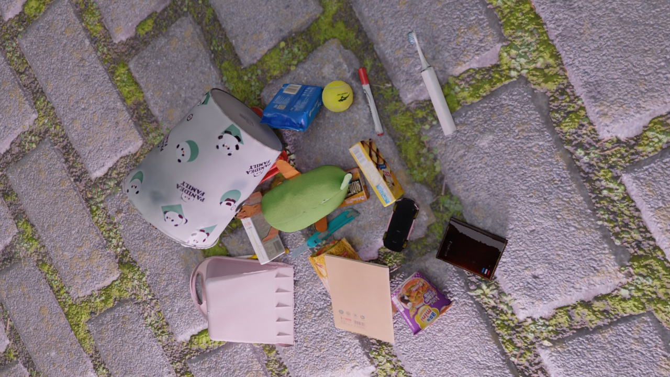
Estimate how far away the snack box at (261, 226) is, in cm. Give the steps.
Opposite edges: (247, 198), (274, 259)
Real size across the line of sight ≈ 15.1 cm
Size in the image = sqrt((274 - 247)^2 + (259 - 198)^2) = 67 px
Focal length ≈ 480 px
Depth = focal length * real size / size in the image = 480 * 15.1 / 67 = 108.2 cm
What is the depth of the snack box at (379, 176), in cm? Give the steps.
Opposite edges: (358, 142), (395, 201)
Real size across the line of sight ≈ 14.5 cm
Size in the image = sqrt((395 - 358)^2 + (201 - 142)^2) = 70 px
Depth = focal length * real size / size in the image = 480 * 14.5 / 70 = 99.4 cm
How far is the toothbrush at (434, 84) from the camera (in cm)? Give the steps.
Opposite edges: (411, 31), (451, 135)
Real size across the line of sight ≈ 22.1 cm
Size in the image = sqrt((451 - 411)^2 + (135 - 31)^2) = 111 px
Depth = focal length * real size / size in the image = 480 * 22.1 / 111 = 95.6 cm
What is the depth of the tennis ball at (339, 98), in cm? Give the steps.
Opposite edges: (337, 80), (337, 112)
Real size across the line of sight ≈ 6.7 cm
Size in the image = 112 - 80 = 32 px
Depth = focal length * real size / size in the image = 480 * 6.7 / 32 = 100.5 cm
